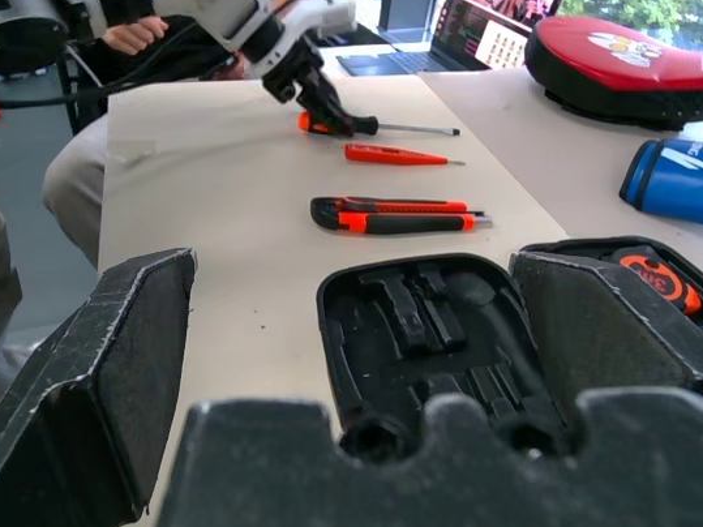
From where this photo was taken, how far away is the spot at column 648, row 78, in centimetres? 56.0 centimetres
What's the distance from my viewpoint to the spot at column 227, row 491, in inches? 1.7 inches
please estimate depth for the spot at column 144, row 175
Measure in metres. 0.451 metres
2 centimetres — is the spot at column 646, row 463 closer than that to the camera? no
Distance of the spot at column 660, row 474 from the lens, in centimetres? 4.7 centimetres
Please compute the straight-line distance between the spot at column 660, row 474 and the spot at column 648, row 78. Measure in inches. 24.8 inches
